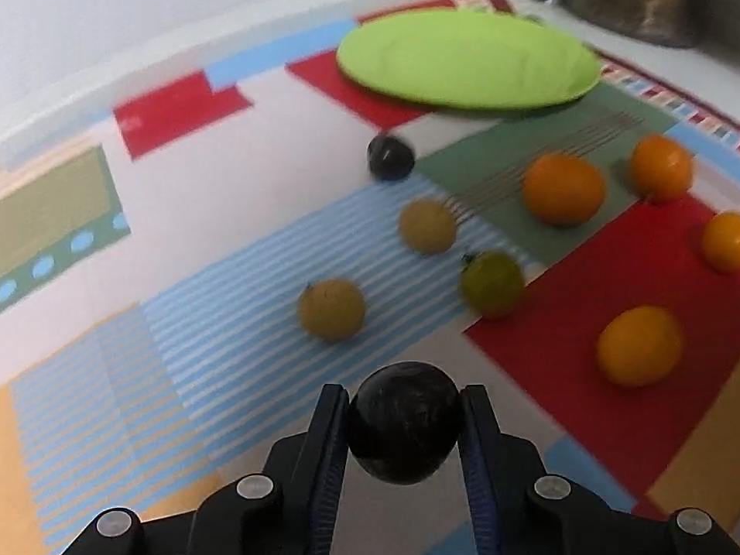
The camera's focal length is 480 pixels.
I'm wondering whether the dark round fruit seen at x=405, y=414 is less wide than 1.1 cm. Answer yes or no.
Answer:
no
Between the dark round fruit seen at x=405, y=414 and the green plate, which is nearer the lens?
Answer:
dark round fruit
